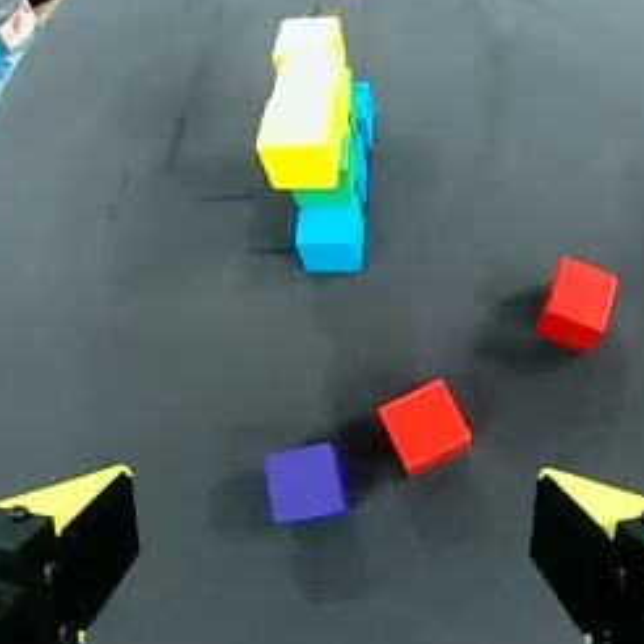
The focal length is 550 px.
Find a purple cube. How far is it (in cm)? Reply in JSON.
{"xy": [302, 475], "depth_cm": 22.1}
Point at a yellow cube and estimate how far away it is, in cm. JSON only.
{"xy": [315, 40], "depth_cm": 25.4}
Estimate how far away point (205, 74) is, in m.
0.390
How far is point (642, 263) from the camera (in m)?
0.270
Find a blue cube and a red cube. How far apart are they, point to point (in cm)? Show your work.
Blue cube: pixel (333, 226), depth ≈ 27.2 cm
Red cube: pixel (582, 289), depth ≈ 23.9 cm
Gap across the image ≈ 12.0 cm
Depth gap = 27.2 − 23.9 = 3.3 cm
Total distance = √(gap across the image² + depth gap²) = √(12.0² + 3.3²) = 12.4 cm
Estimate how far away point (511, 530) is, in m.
0.222
